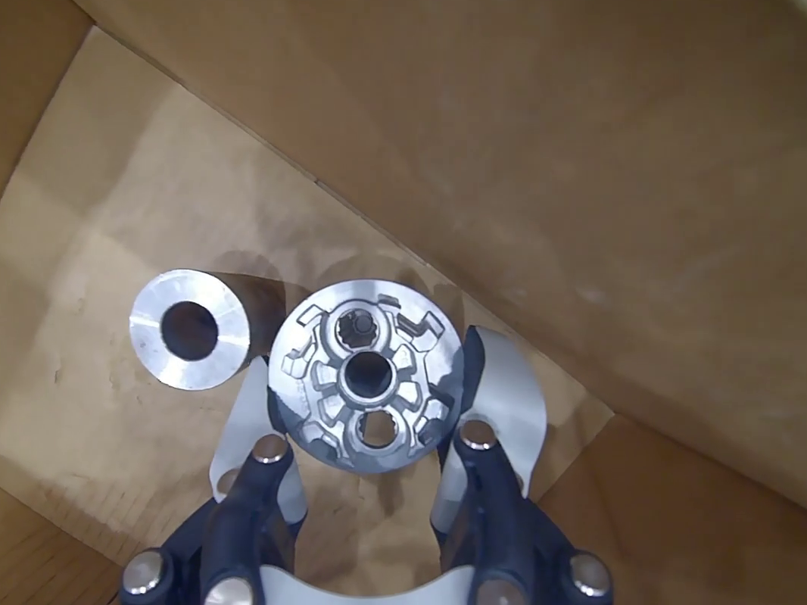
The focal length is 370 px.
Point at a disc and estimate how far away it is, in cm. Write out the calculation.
Location: (366, 366)
Edges: (269, 376), (462, 376)
Span in pixels = 462 - 269 = 193 px
Actual span: about 5.4 cm
Distance = focal length * actual span / span in pixels = 370 * 5.4 / 193 = 10.4 cm
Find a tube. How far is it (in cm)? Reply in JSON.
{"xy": [190, 329], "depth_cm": 12.3}
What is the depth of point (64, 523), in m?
0.180
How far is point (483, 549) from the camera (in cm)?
6.5
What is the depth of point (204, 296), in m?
0.111
